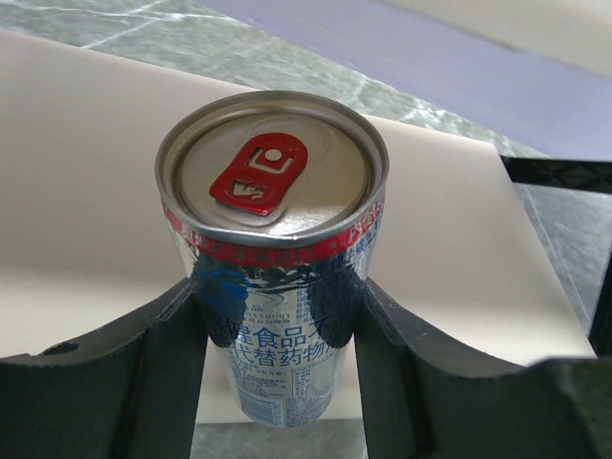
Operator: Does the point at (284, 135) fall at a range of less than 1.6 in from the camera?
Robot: no
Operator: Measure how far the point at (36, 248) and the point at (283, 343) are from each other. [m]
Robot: 0.157 m
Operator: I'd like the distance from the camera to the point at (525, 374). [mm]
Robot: 40 mm
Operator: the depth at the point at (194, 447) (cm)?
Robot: 18.8 cm
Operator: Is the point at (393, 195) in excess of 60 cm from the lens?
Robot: no
